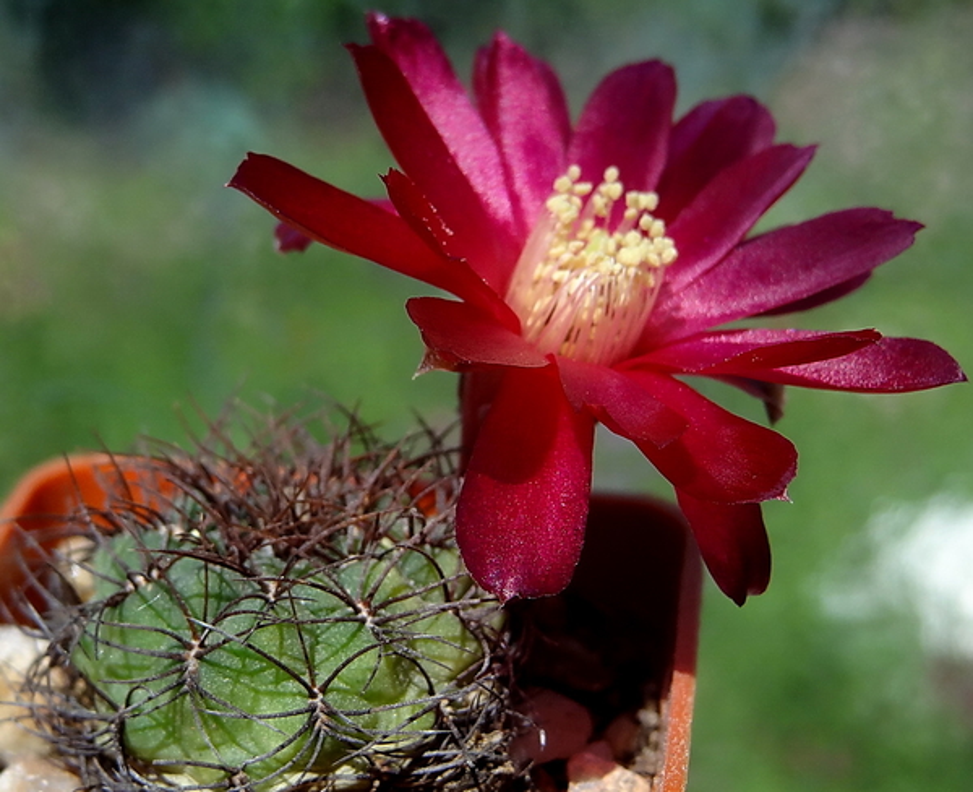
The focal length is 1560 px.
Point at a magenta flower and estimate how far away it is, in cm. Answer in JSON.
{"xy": [600, 288], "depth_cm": 11.7}
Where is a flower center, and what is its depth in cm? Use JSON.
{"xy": [591, 270], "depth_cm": 11.8}
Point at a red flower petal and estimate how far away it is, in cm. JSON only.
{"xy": [355, 226], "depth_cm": 10.9}
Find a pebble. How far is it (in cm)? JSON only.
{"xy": [552, 729], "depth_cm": 12.2}
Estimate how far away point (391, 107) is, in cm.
11.3
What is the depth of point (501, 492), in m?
0.105
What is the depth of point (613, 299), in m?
0.117
